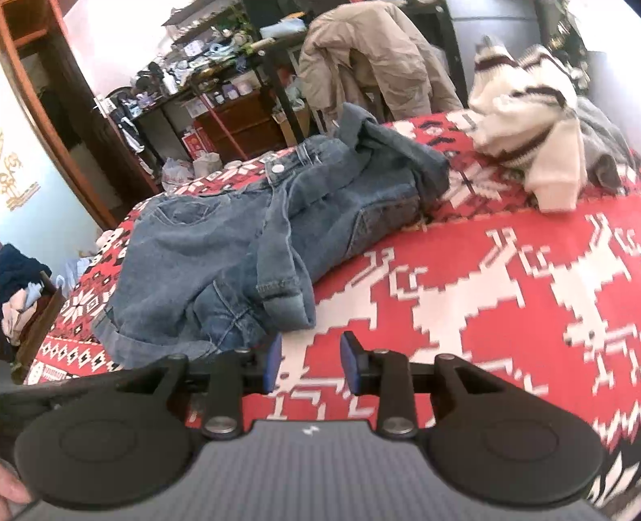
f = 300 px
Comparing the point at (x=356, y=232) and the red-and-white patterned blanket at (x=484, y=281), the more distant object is the point at (x=356, y=232).
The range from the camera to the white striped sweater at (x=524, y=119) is 0.212 m.
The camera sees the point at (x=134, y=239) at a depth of 0.340 m.
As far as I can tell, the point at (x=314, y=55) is 0.906 m from the camera.
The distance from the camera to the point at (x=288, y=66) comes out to 1.584 m.
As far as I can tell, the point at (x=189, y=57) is 1.566 m from the camera.
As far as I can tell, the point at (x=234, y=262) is 0.306 m from the camera.
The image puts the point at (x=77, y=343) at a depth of 0.331 m.
